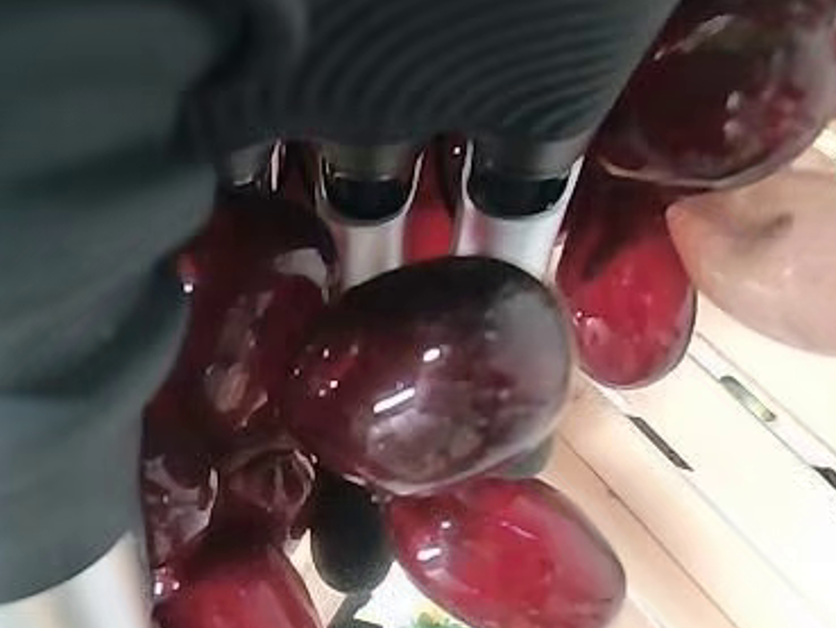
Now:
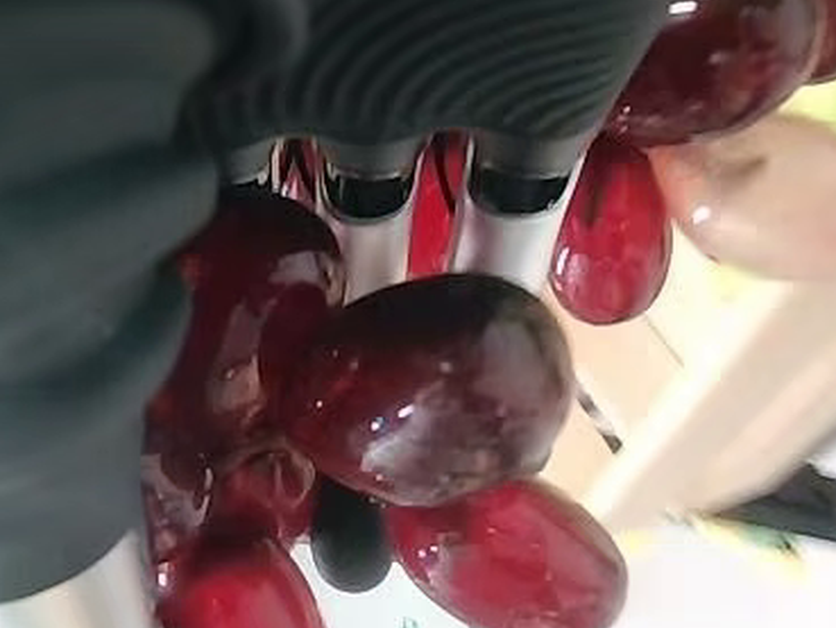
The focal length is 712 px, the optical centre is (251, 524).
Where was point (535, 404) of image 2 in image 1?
moved
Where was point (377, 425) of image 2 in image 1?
moved
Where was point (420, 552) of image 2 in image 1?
on the gripper
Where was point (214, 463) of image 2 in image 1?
moved
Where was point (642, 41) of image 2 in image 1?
on the gripper
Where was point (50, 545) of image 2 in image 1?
on the gripper
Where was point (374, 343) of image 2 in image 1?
on the gripper
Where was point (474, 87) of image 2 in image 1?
on the gripper
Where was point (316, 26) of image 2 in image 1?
on the gripper
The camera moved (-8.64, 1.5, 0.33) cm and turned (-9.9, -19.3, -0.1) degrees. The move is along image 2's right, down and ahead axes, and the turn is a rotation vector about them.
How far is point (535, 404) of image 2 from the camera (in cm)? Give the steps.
In image 1: it moved, so can't triangulate
Estimated depth ~ 8.9 cm
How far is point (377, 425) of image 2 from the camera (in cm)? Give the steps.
In image 1: it moved, so can't triangulate
Estimated depth ~ 9.0 cm
